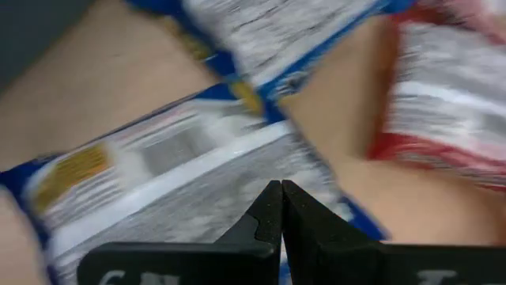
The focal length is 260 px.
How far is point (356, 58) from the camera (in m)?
0.193
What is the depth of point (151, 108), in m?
0.147
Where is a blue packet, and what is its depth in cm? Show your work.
Pixel: (100, 194)
Edge pixels: (16, 203), (319, 158)
Span in the image = sqrt((319 - 16)^2 + (203 - 158)^2) = 306 px
Real span ≈ 16.5 cm
Distance from the camera = focal length * real span / span in the image = 260 * 16.5 / 306 = 14.0 cm
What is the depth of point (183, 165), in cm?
14.6
